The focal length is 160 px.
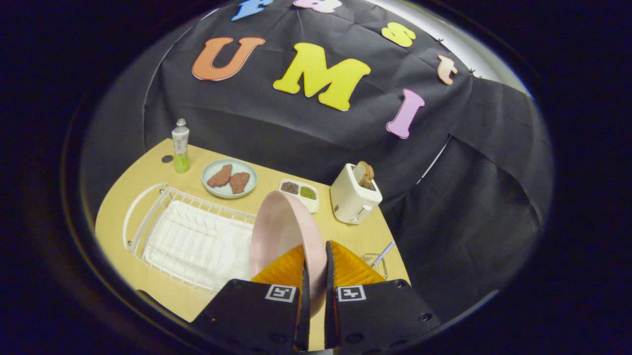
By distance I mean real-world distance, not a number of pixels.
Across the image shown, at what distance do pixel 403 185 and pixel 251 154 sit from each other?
94.5 centimetres

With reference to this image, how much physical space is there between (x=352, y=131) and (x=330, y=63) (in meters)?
0.388

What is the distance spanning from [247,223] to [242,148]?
448mm

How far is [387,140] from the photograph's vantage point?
752 mm

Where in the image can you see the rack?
(163, 222)

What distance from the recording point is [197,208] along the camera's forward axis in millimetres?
354

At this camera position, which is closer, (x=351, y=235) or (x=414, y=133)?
(x=351, y=235)

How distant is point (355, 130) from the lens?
2.307ft

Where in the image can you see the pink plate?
[279,234]

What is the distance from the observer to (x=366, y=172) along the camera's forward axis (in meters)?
0.561

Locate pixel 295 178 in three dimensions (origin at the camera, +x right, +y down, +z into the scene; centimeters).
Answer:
(-11.3, -1.6, 71.7)

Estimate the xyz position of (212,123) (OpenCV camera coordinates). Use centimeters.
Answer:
(-49.5, -30.9, 55.2)

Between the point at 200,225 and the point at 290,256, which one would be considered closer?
the point at 290,256

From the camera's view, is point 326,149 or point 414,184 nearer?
point 326,149

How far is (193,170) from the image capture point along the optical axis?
0.478 metres

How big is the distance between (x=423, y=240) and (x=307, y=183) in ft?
2.619

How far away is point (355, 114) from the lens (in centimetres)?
65.1

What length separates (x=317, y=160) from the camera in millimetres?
774

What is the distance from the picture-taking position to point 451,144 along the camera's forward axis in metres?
0.729
